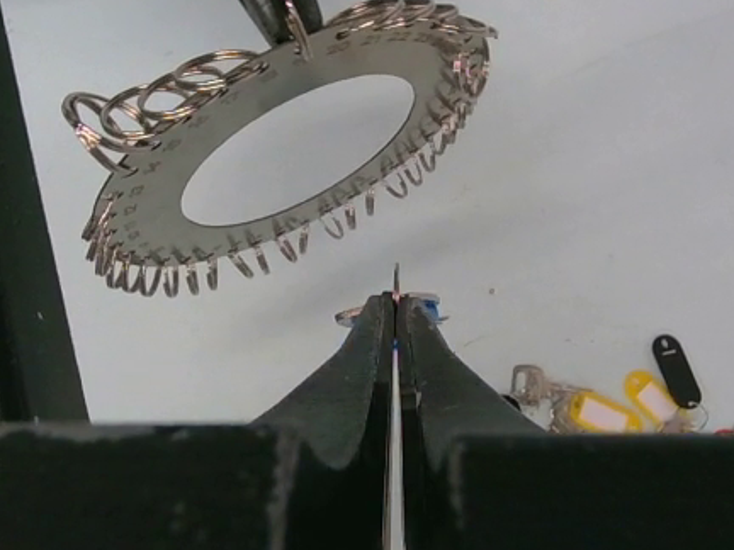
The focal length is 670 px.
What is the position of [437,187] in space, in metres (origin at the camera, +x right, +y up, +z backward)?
(0.047, 0.058, -0.435)

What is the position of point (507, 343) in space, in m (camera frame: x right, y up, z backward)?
(0.088, -0.042, -0.413)

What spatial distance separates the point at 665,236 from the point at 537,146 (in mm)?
107

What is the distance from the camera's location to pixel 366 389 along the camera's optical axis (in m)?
0.092

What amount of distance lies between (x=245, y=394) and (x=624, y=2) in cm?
39.9

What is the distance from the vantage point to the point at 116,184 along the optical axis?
0.577 feet

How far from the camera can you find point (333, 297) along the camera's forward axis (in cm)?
41.0

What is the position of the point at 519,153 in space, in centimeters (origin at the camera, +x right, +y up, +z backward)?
(10.4, 8.3, -44.7)

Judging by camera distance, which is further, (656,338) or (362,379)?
(656,338)

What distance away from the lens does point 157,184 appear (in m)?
0.182

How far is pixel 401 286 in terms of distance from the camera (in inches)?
16.38

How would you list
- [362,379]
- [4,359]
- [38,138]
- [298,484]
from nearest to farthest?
[298,484]
[362,379]
[4,359]
[38,138]

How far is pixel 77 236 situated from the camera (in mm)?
405

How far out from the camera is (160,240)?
0.674ft

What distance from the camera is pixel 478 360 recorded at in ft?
1.343

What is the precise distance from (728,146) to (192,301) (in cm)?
38.8

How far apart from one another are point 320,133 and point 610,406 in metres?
0.253

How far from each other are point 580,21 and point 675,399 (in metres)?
0.280

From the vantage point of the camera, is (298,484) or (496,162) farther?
(496,162)

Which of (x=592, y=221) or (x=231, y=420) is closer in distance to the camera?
(x=231, y=420)

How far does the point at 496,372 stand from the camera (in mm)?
408

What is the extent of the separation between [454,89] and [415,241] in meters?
0.220

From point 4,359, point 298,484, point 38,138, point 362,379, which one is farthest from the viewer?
point 38,138
